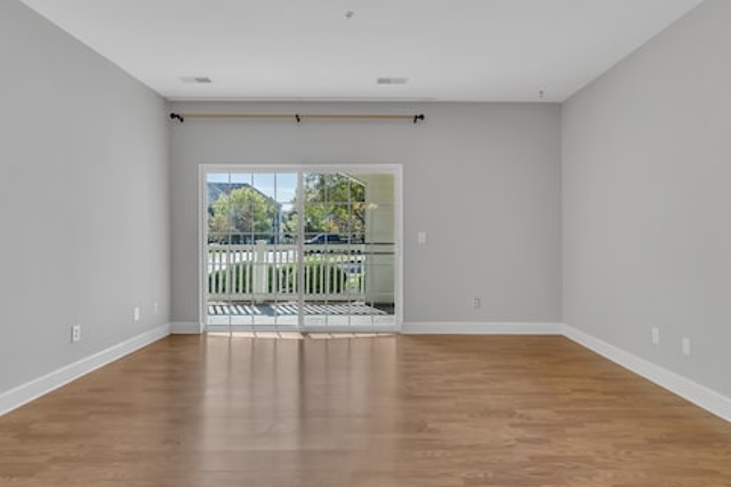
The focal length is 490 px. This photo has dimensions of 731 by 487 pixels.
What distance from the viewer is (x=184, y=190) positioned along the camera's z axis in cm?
585

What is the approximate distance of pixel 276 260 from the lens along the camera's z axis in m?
5.96

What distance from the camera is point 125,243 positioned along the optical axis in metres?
4.77

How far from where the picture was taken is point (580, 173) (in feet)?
17.6

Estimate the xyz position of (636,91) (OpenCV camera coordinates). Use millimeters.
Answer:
(2353, -1318, 4220)

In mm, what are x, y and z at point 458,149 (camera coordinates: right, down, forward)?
(1120, -1128, 5836)

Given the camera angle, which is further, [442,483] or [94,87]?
[94,87]

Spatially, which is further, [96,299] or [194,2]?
[96,299]

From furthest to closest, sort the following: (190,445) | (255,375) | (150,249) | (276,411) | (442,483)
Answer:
(150,249)
(255,375)
(276,411)
(190,445)
(442,483)

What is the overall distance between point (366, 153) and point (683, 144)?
3264 mm

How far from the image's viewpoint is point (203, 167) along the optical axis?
585cm

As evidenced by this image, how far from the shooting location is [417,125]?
19.1ft

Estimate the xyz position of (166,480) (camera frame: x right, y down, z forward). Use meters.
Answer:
(-0.93, 1.11, 2.27)

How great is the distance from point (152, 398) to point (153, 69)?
10.2ft

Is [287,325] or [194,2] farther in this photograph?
[287,325]

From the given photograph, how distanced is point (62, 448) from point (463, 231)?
175 inches

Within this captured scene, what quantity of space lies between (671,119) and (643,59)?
70cm

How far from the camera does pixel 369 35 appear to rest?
390 centimetres

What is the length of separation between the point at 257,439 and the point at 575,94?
16.0 feet

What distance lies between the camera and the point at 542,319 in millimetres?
5829

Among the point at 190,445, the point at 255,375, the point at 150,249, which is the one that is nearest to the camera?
the point at 190,445

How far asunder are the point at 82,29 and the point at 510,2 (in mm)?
3255

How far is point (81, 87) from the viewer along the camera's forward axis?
407 centimetres
